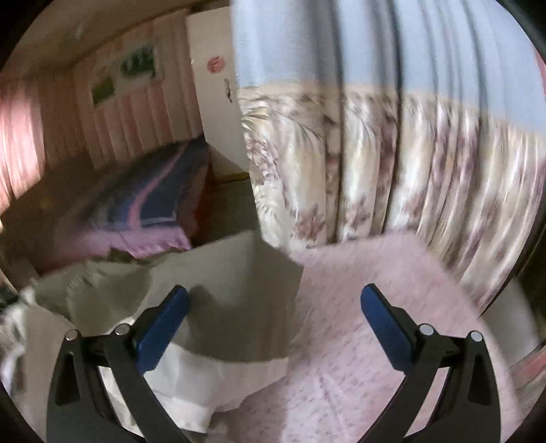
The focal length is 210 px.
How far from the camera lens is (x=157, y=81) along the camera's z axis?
2023 mm

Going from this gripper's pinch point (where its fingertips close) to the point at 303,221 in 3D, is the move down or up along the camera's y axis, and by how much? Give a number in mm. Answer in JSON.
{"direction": "up", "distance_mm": 40}

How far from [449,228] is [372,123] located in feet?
0.929

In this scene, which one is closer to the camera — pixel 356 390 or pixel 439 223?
pixel 356 390

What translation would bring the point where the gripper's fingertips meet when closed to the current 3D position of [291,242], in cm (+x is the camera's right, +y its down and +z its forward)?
(2.6, -0.8, 18.4)

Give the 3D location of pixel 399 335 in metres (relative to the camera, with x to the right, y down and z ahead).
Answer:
(0.051, 0.045, 0.065)

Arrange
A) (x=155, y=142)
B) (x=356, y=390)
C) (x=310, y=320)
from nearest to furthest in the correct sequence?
(x=356, y=390) < (x=310, y=320) < (x=155, y=142)

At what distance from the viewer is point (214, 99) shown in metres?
1.885

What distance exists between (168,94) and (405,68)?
2.952 metres

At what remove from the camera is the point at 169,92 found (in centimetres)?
215.8

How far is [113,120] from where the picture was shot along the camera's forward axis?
2143mm

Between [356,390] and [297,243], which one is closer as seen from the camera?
[356,390]

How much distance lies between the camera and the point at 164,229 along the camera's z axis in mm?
1014

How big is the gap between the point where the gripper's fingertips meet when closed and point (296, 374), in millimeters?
148

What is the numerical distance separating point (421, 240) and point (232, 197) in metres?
1.888

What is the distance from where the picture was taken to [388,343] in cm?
7.2

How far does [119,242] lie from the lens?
1035 millimetres

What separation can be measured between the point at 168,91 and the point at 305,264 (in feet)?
9.703

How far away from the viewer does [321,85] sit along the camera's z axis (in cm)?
20.4

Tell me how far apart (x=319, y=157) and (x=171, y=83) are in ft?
9.550

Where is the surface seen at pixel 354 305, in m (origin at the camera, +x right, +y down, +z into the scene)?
(0.111, 0.112, 0.256)

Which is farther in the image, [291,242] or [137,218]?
[137,218]

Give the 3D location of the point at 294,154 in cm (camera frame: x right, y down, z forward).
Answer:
(2.5, -8.1, 23.5)

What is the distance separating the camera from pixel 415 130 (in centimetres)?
23.0

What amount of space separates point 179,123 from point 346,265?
9.568 ft

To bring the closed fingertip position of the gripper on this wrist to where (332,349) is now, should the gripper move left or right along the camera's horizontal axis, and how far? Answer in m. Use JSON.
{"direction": "right", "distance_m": 0.069}

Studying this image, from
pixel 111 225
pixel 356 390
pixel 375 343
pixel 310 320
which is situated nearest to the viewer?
pixel 356 390
